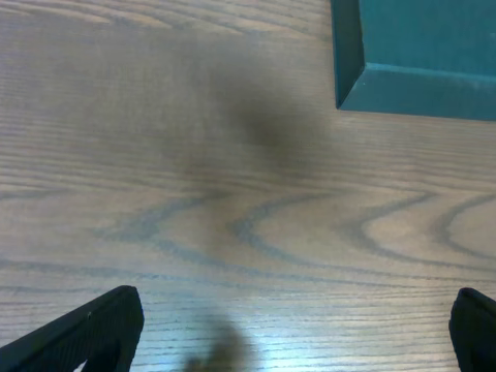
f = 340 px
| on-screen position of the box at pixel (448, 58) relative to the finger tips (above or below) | above |
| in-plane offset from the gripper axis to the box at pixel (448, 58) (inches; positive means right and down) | (+5.5, -1.7) |
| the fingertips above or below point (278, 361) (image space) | above |
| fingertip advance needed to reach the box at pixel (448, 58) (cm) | 25.3 |
